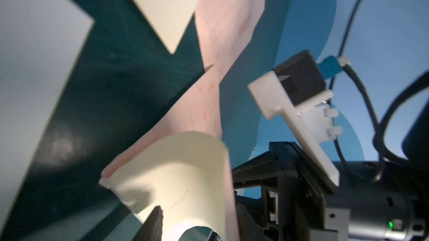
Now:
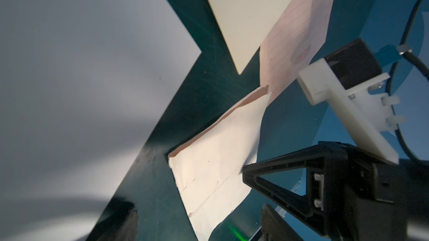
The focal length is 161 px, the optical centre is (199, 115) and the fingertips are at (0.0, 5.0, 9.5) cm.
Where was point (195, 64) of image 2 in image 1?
[90, 46]
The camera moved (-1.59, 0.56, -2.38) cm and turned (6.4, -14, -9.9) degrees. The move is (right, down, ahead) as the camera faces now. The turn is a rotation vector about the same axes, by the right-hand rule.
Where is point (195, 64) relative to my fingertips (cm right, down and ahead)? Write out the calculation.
Same point in image 1: (90, 46)
Lens distortion: small
Without the rotation = (90, 46) rotated by (-6.4, 14, 9.9) degrees = (153, 61)
Shift in x = 153 - 195 = -42 px
Pixels from centre = 153 - 199 = -46 px
Depth = (focal length · move right - pixels from centre · move ahead) / shift = (161 · (-1.59) - (-46) · (-2.38)) / (-42) = (-255.99 - 109.48) / (-42) = -365.47 / (-42) = 8.7 cm
Right of the camera ≈ -0.2 cm
Down from the camera ≈ -2.6 cm
Offset = (right, down, depth) - fingertips = (-0.2, -2.6, 8.7) - (0.0, 5.0, 9.5) = (-0.2, -7.6, -0.8) cm
Would the fingertips close on that exact spot? no
